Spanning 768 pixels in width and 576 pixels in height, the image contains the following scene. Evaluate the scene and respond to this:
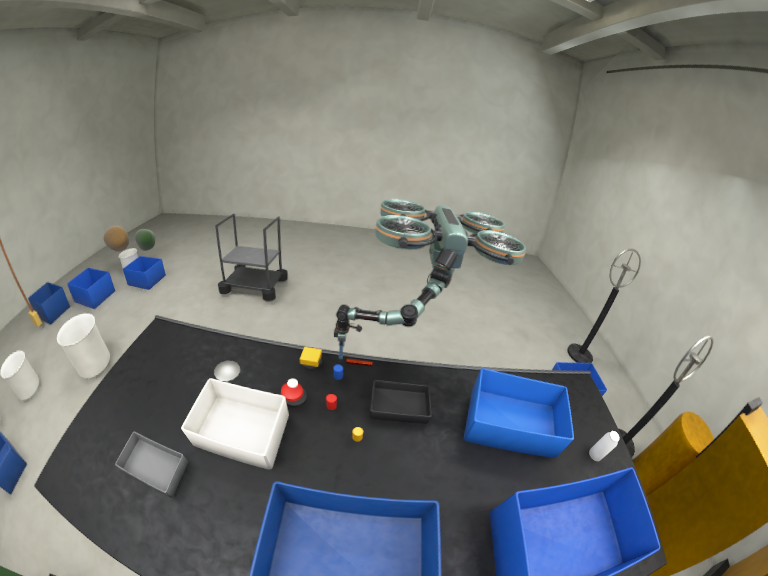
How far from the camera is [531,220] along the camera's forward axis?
5.21 metres

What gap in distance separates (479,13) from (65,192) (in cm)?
729.7

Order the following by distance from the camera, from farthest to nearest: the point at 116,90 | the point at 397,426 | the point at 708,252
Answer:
the point at 116,90
the point at 708,252
the point at 397,426

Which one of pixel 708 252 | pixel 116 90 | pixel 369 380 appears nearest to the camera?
pixel 369 380

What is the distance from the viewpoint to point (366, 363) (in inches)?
56.33

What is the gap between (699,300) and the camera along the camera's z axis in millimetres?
1727

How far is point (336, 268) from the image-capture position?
4031 mm

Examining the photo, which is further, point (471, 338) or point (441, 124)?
point (441, 124)

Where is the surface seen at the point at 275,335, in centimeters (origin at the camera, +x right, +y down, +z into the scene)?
(-106.8, 46.7, 273.2)

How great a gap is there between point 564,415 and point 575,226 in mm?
4347

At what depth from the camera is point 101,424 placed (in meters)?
0.79

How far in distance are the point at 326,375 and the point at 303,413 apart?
0.805 ft

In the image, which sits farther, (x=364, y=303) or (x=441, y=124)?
(x=441, y=124)

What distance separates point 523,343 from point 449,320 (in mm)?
917

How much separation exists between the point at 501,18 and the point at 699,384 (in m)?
5.49

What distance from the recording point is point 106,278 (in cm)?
262.9

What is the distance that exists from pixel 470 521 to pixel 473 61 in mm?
5689

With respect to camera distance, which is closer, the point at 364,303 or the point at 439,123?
the point at 364,303

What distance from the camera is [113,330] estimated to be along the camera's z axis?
7.452 ft

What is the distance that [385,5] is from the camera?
324.4 cm

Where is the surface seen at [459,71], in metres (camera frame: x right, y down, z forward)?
(1.276, -3.659, 3.911)

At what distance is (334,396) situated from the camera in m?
1.18

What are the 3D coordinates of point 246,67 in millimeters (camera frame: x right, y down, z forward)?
(-2527, -4052, 3909)
